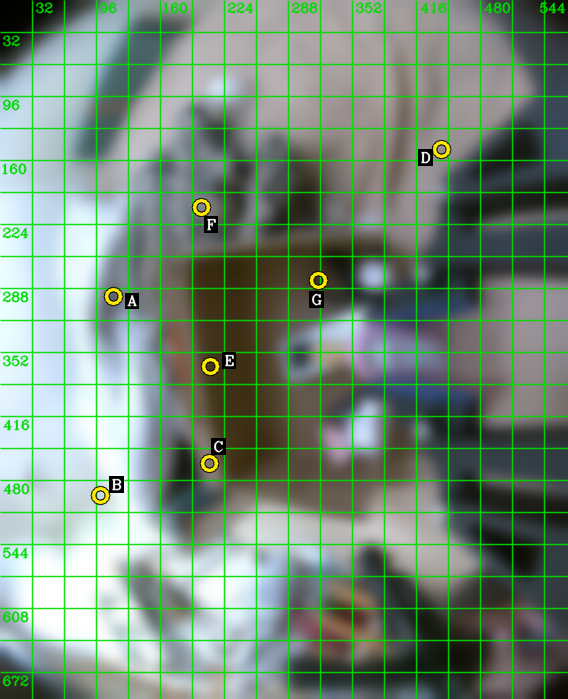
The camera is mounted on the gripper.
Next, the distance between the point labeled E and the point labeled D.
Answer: 324 mm
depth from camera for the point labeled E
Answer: 275 mm
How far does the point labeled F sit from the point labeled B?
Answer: 1967 mm
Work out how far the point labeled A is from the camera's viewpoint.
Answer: 585 mm
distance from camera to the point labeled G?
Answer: 289 mm
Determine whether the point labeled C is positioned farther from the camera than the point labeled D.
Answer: Yes
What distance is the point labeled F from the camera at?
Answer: 284 mm
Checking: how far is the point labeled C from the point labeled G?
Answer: 295 mm
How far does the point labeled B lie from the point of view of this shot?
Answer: 1245 mm
